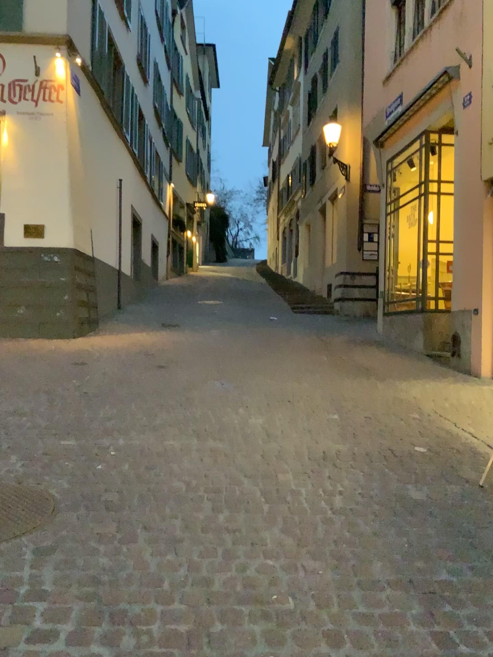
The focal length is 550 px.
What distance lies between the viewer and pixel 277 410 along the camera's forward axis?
15.5 ft

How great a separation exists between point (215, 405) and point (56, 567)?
2701 millimetres

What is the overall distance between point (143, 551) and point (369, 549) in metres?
1.01

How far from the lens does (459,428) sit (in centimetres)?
436

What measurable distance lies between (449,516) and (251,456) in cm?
125

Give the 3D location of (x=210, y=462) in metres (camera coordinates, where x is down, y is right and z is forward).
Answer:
(0.88, -0.22, 3.42)

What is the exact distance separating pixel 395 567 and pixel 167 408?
2.67 m

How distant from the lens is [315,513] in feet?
9.16

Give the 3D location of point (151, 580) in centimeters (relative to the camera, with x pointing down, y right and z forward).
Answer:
(101, -37, 212)

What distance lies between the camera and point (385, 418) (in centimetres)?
457

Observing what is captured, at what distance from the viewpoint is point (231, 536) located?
251 centimetres

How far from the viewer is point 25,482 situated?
2.96 m

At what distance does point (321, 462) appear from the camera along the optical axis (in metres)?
3.53

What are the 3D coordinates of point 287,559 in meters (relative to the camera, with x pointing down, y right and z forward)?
(1.03, 0.18, 2.35)

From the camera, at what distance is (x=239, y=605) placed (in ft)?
6.56

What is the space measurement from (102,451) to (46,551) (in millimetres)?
1229

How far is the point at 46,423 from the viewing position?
403 cm
